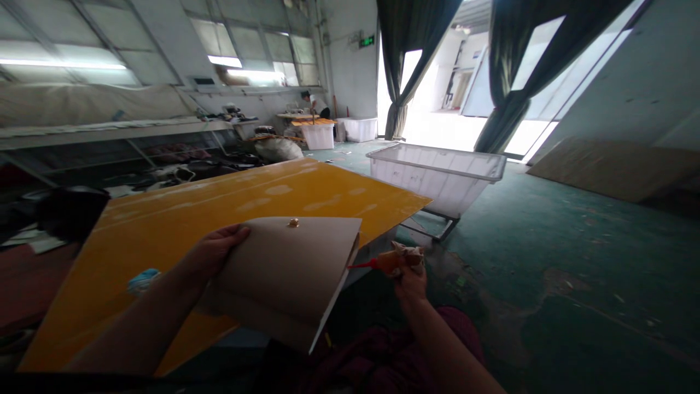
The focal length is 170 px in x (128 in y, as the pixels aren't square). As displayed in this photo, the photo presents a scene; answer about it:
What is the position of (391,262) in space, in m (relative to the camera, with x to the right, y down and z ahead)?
(0.088, 0.195, 0.401)

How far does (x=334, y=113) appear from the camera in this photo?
5645 millimetres

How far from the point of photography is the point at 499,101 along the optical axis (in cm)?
265.4

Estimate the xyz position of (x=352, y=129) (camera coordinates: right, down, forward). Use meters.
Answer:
(-0.025, -2.363, 4.450)

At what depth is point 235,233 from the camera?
0.960ft

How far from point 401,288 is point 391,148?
1.353 m

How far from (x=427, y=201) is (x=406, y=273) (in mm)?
436

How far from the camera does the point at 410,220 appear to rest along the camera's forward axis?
155.6 cm

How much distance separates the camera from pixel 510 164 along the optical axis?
320.7 cm

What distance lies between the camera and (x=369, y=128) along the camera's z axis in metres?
4.622

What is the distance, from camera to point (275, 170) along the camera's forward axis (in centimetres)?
103.3

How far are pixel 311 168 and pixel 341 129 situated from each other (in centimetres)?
400.9

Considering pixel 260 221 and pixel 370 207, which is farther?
pixel 370 207

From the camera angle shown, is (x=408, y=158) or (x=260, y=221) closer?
(x=260, y=221)

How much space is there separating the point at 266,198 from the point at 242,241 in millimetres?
516

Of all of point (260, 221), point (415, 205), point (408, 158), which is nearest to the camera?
point (260, 221)

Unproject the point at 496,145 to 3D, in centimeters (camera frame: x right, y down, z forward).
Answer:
(250.3, -124.6, 305.9)

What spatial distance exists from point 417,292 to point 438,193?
0.790 m

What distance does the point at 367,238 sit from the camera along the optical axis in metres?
0.512

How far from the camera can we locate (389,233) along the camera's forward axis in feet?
3.051

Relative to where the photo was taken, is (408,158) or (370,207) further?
(408,158)

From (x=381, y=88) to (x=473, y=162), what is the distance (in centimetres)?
444.7

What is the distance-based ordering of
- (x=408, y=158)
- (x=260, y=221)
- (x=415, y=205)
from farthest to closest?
(x=408, y=158) → (x=415, y=205) → (x=260, y=221)
